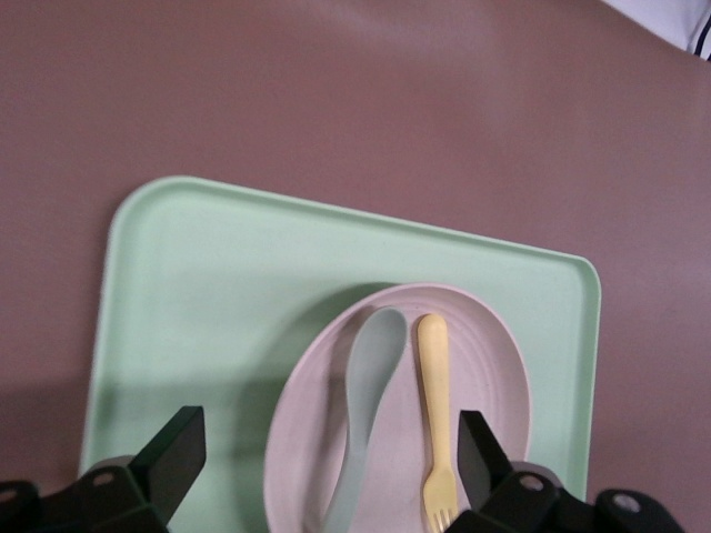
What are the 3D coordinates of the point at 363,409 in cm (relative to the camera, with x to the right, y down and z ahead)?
(0.3, 8.0, 24.8)

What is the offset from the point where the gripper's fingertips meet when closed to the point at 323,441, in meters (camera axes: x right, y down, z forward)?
(-0.010, 0.035, 0.081)

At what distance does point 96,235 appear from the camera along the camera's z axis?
0.203 metres

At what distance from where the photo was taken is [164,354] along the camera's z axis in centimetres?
21.5

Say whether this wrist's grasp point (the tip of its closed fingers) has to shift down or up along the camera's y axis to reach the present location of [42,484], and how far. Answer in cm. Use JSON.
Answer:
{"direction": "down", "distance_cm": 3.4}

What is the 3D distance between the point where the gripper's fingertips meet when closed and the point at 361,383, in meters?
0.084

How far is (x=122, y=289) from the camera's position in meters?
0.204

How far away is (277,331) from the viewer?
0.244m

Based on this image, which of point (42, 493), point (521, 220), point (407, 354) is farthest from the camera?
point (521, 220)

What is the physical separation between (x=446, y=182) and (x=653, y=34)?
0.328 meters

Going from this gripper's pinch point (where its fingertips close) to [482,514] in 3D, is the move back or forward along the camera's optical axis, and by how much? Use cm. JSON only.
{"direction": "back", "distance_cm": 7.5}

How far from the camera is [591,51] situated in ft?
1.278

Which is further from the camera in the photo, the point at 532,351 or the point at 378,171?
the point at 532,351

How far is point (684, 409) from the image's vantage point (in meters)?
0.463

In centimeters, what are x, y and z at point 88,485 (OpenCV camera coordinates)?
(-6.6, 5.2, 10.3)

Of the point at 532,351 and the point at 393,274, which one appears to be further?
the point at 532,351

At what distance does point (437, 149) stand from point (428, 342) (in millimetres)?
136

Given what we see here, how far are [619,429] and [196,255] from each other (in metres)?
0.409

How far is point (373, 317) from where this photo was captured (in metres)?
0.250

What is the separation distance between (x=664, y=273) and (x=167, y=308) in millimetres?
477

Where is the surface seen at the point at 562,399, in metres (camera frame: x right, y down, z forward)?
(0.174, 0.109, 0.365)

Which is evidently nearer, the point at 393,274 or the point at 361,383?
the point at 361,383

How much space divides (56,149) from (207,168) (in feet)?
0.219

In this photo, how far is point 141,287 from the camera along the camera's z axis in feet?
0.688

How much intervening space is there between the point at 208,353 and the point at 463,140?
22.8 cm

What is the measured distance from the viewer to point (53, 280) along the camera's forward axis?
19.5 centimetres

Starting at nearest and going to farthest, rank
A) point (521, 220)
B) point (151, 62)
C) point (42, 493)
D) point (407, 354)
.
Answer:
point (42, 493) → point (151, 62) → point (407, 354) → point (521, 220)
